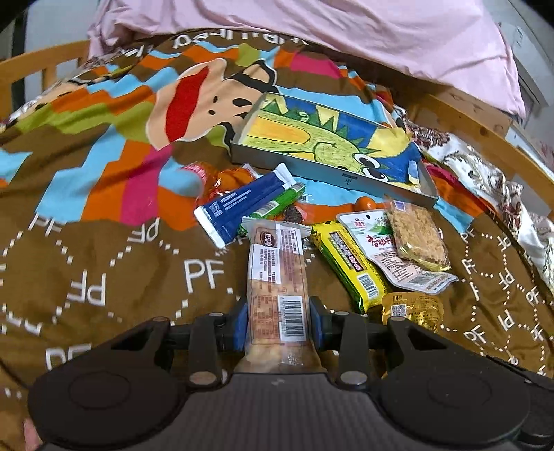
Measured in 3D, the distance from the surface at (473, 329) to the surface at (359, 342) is 0.249 metres.
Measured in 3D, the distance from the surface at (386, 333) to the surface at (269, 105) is 0.547 metres.
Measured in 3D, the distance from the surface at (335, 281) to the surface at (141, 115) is 0.357 metres.
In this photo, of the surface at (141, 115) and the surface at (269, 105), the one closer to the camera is the surface at (141, 115).
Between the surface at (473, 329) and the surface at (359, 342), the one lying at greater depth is the surface at (473, 329).
